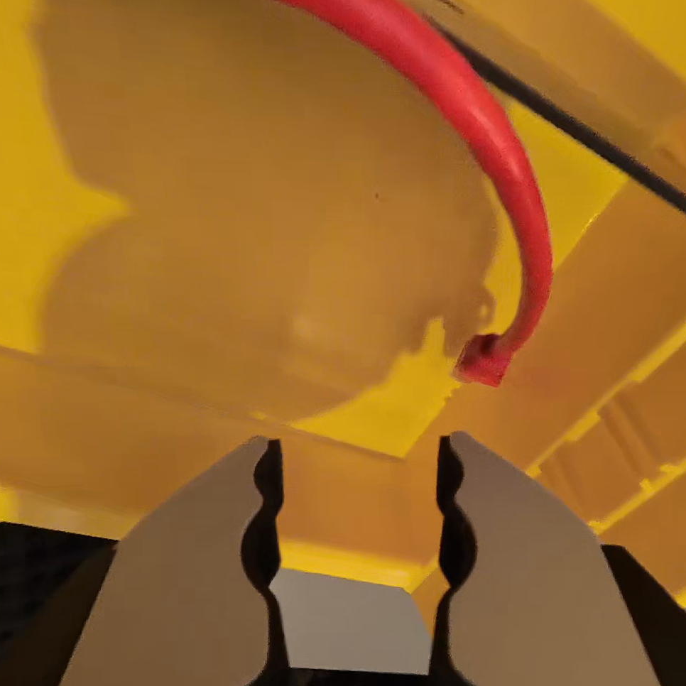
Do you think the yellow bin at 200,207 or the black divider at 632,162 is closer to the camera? black divider
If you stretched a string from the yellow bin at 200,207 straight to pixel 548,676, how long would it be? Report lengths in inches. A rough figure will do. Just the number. 5
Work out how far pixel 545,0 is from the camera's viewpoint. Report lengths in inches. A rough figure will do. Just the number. 6
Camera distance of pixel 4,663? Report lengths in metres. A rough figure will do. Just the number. 0.07
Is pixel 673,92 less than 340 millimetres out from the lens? Yep.
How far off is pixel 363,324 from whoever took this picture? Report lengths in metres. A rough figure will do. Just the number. 0.19
